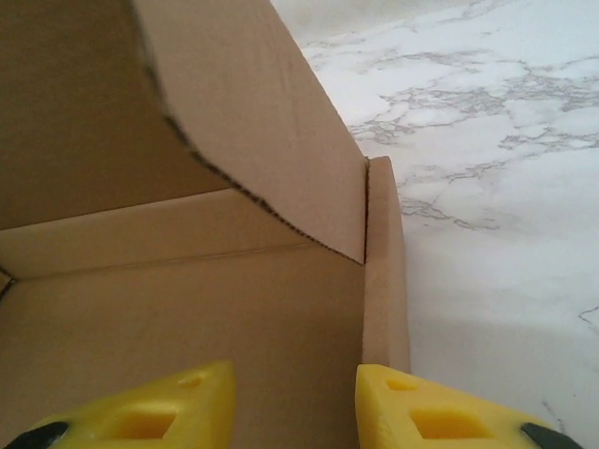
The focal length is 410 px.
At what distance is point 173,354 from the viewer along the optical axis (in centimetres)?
19.8

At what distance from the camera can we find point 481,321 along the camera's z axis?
0.160m

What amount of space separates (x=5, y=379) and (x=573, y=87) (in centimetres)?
36.5

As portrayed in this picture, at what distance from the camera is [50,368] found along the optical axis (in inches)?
8.66

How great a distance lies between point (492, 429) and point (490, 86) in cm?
24.9

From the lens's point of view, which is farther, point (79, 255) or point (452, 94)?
point (452, 94)

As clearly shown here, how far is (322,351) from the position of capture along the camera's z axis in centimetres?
17.3

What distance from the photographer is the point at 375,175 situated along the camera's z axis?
0.536 feet

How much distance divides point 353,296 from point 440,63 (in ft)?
0.676

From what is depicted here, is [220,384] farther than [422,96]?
No

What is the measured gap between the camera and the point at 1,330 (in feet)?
0.845

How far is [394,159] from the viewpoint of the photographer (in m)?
0.244

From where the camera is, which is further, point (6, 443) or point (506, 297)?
point (6, 443)

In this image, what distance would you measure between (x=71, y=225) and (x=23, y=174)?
50 millimetres

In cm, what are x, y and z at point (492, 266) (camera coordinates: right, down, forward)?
(8.2, 1.8, 17.4)

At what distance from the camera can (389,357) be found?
0.362 ft

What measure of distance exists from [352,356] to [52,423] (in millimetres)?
122

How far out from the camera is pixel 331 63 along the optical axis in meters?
0.363

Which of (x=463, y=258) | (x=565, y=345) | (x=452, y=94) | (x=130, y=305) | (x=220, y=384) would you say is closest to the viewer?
(x=220, y=384)

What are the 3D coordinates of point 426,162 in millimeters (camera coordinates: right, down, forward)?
(72, -35, 232)

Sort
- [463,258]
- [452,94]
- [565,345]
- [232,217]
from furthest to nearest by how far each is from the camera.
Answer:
[452,94] → [232,217] → [463,258] → [565,345]

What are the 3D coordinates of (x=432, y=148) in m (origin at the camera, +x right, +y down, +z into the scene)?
(0.078, -0.044, 0.239)

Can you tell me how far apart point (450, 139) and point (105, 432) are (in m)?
0.228
